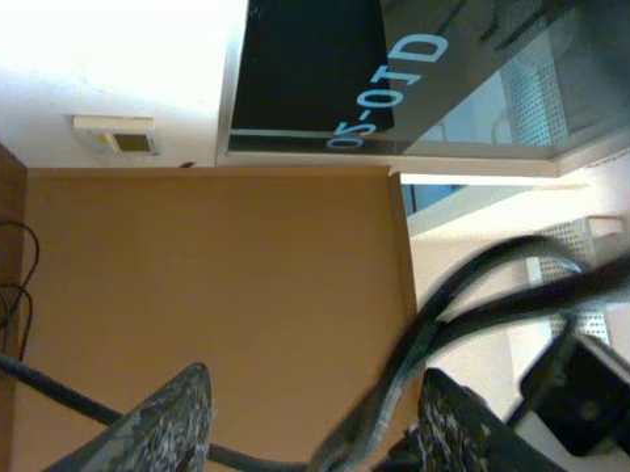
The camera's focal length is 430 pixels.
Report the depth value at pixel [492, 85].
~32.5 inches
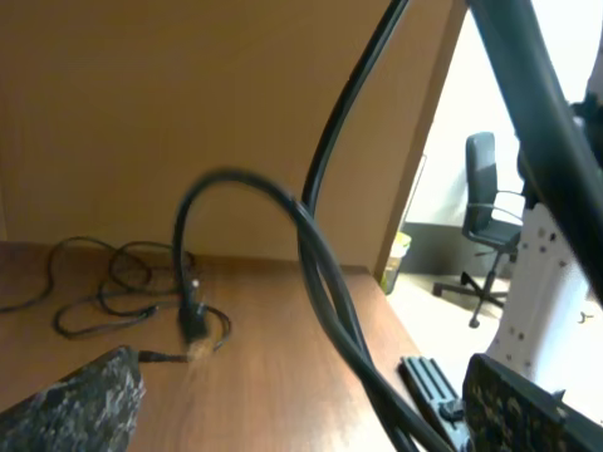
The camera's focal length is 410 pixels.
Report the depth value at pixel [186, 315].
~25.8 inches
